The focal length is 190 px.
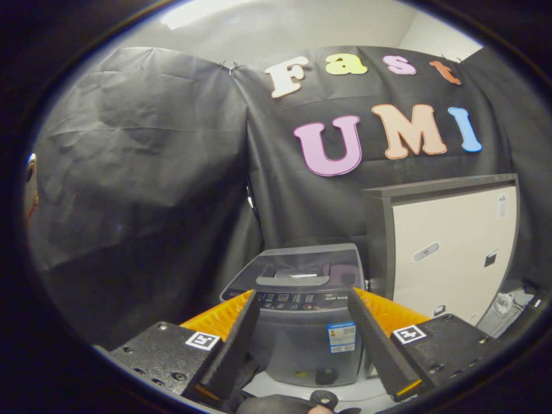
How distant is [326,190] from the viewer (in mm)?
401

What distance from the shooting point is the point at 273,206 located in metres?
0.44

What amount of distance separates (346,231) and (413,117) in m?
0.34

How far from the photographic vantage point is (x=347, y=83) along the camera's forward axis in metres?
0.33

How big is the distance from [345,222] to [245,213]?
0.765ft

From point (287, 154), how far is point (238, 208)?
7.28 inches

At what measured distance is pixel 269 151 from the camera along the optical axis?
43.3 cm

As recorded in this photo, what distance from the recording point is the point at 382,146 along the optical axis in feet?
1.10

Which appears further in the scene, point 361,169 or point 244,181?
point 244,181

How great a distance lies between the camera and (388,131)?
317 millimetres

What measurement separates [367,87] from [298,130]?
208 mm

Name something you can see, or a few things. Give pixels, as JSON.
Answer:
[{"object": "pale cabinet", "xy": [451, 253]}]

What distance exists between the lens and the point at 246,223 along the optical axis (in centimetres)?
45.1

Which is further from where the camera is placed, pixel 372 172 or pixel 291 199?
pixel 291 199

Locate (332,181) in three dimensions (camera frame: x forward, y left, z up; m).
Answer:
(0.394, -0.122, 0.064)

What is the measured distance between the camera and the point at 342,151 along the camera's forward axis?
37.4 cm

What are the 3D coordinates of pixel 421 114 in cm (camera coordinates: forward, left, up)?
(27.5, -30.8, 24.8)
